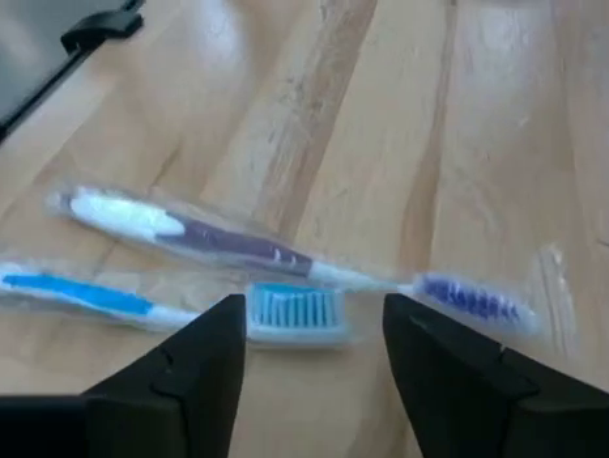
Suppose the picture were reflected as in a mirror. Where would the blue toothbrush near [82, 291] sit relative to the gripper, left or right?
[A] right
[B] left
A
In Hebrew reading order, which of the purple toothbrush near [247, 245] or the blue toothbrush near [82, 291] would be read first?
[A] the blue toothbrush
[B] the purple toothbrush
B
